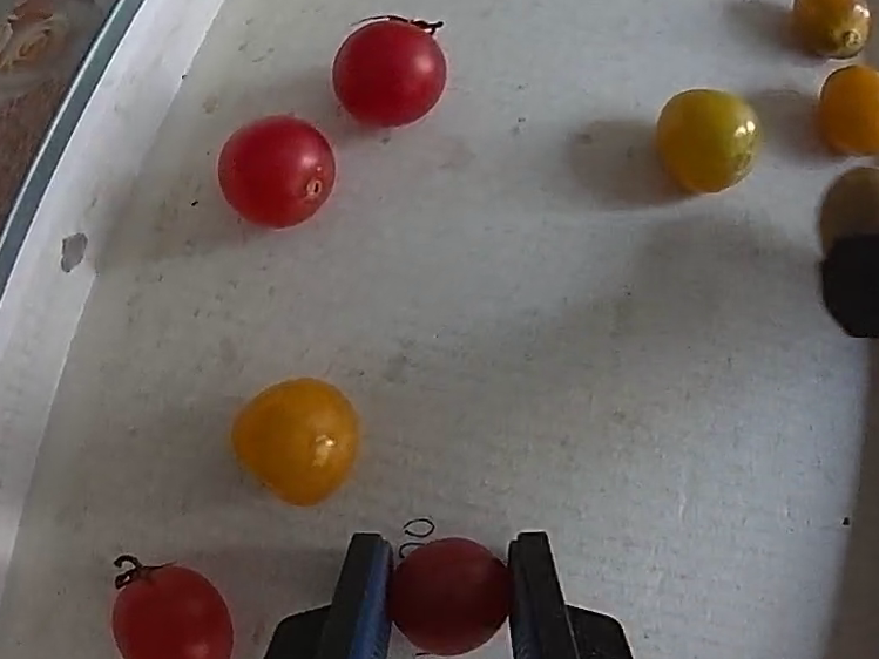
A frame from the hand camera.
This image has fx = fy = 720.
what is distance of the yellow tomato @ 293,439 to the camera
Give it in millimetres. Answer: 114 mm
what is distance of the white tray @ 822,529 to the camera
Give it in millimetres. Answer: 131 mm
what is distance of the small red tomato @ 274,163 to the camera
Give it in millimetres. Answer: 126 mm
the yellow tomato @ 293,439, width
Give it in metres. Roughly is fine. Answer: 0.02 m
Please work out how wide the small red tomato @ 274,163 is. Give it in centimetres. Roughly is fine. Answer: 2 cm
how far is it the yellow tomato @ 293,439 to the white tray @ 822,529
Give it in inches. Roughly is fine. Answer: 4 in
